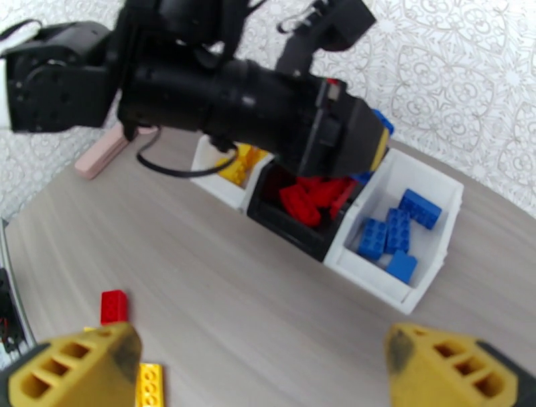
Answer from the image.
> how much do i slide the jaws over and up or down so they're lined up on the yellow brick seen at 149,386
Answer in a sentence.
In the wrist camera view, aligning the jaws with the yellow brick seen at 149,386 takes a move of 13.4 centimetres to the left and 21.1 centimetres down.
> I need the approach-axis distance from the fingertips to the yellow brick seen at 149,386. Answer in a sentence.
Projected onto the approach axis, the distance from the fingertips to the yellow brick seen at 149,386 comes to 6.7 centimetres.
